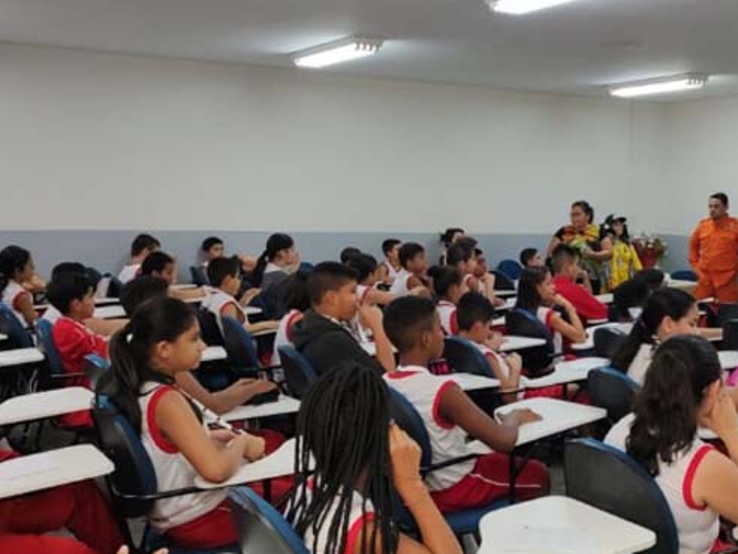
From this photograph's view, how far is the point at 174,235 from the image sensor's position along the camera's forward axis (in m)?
9.01

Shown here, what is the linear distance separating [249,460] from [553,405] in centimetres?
130

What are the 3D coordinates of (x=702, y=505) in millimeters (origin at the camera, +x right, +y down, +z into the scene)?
(861, 589, 2160)

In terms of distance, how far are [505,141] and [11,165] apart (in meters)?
5.45

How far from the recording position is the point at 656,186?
38.2ft

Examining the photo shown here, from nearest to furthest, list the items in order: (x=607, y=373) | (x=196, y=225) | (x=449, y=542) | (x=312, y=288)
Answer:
(x=449, y=542) → (x=607, y=373) → (x=312, y=288) → (x=196, y=225)

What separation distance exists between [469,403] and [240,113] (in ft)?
22.4

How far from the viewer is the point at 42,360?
4.87 m

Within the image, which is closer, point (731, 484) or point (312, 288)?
point (731, 484)

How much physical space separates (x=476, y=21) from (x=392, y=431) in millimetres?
5198

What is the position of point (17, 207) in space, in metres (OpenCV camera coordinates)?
(-3.11, -0.60, 8.41)

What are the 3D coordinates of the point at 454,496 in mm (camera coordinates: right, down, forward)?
(309, 795, 3136)

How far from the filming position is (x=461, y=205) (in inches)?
415

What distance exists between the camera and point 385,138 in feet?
33.0

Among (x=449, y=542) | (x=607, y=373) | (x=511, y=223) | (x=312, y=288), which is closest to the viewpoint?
(x=449, y=542)

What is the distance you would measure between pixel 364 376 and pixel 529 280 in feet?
13.2

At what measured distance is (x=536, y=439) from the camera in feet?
10.00

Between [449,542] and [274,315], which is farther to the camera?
[274,315]

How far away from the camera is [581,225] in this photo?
8.78 meters

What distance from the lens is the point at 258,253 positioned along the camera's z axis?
9.47 meters

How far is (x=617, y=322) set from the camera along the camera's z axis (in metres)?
6.15

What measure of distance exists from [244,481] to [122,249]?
645 cm

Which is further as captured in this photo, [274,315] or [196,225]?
[196,225]
